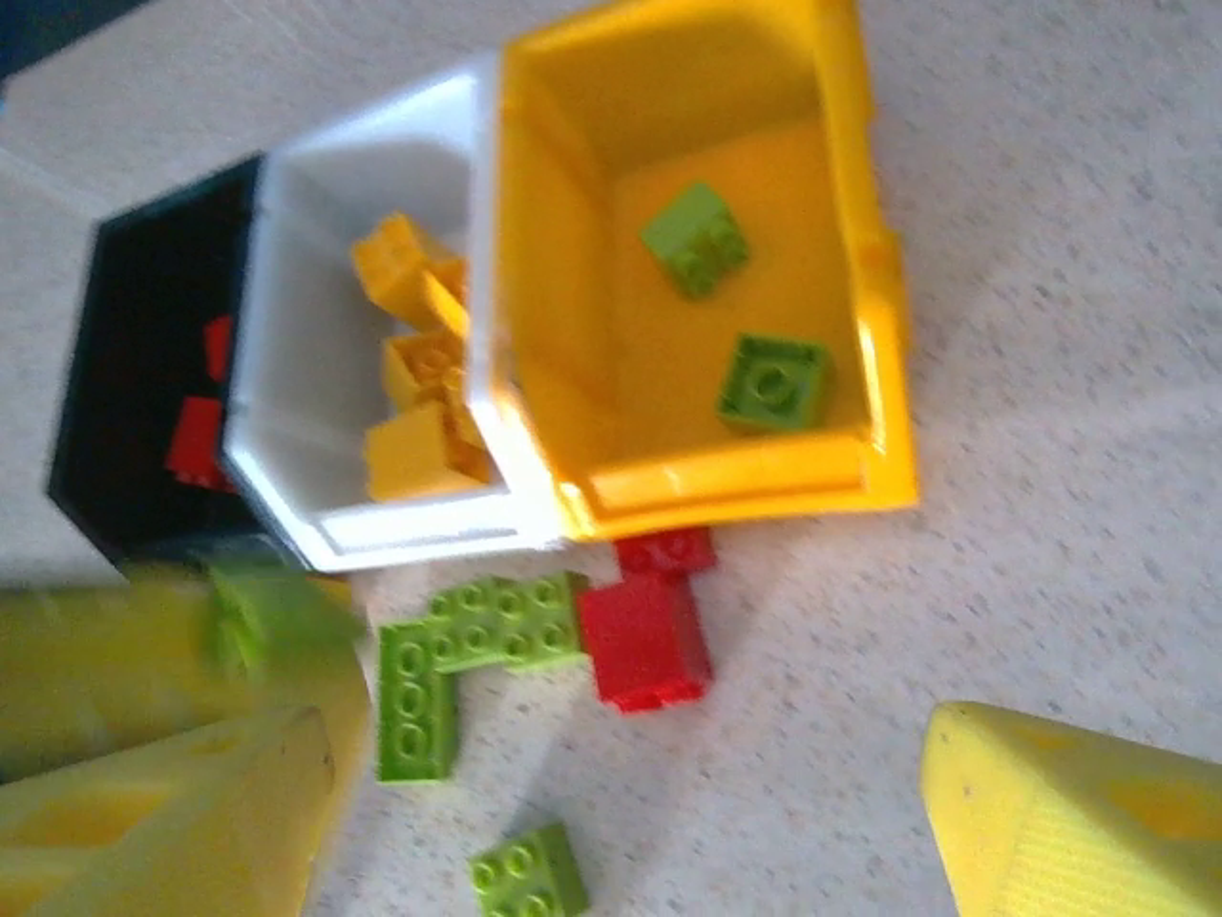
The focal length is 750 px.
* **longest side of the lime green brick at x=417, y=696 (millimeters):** 62
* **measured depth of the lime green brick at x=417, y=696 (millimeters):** 304
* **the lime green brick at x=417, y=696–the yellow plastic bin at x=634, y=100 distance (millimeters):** 252
